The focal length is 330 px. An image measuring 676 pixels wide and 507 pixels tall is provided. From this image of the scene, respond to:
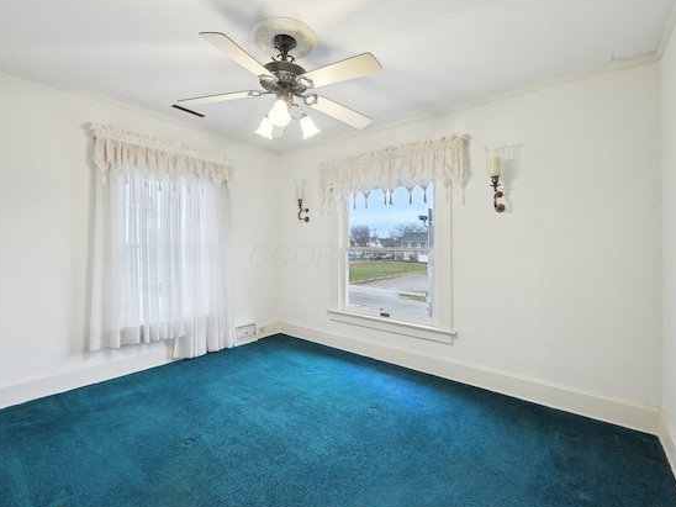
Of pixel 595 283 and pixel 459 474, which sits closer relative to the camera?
pixel 459 474

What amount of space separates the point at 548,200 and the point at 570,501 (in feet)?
6.10

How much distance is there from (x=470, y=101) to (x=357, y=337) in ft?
8.20

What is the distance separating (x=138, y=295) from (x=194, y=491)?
189 centimetres

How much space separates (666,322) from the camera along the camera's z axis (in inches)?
80.4

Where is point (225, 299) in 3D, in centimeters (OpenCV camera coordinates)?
(-123, 50, 355)

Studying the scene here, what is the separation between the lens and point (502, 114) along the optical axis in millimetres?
2699

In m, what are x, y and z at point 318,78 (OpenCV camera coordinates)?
(-0.11, -0.96, 1.81)

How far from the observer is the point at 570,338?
2.42 meters

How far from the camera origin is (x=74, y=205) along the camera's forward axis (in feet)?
8.58

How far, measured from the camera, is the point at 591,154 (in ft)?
7.67

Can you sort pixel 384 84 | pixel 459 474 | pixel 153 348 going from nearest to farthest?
1. pixel 459 474
2. pixel 384 84
3. pixel 153 348

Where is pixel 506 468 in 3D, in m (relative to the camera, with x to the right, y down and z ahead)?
(0.89, 1.14, 1.79)

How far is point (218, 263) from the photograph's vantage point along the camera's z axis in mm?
3507

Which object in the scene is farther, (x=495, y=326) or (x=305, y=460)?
(x=495, y=326)

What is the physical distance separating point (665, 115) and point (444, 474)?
2.41 m

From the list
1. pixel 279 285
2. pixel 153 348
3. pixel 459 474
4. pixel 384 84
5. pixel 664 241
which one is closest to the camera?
pixel 459 474

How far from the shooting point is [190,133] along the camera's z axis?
3377mm

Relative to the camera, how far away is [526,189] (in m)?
2.59

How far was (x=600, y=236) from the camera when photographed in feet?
7.59

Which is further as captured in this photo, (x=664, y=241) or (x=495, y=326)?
(x=495, y=326)

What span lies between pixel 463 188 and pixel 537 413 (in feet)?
5.90

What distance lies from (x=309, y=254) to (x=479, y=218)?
6.52 feet
